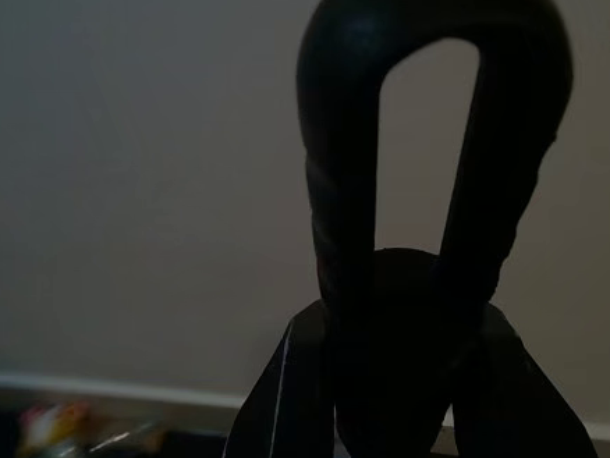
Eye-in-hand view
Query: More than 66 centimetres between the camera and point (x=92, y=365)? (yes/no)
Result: Yes.
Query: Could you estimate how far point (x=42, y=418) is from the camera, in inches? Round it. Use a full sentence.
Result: The camera is separated from point (x=42, y=418) by 36 inches.
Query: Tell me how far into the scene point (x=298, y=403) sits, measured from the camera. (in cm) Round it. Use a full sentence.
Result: Looking through the camera, point (x=298, y=403) is about 7 centimetres away.
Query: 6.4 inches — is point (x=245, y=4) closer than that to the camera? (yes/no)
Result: No.
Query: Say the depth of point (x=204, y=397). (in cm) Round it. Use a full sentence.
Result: Relative to the camera, point (x=204, y=397) sits at a depth of 86 centimetres.
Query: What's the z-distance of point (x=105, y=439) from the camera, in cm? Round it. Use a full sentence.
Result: The z-distance from the camera to point (x=105, y=439) is 91 centimetres.
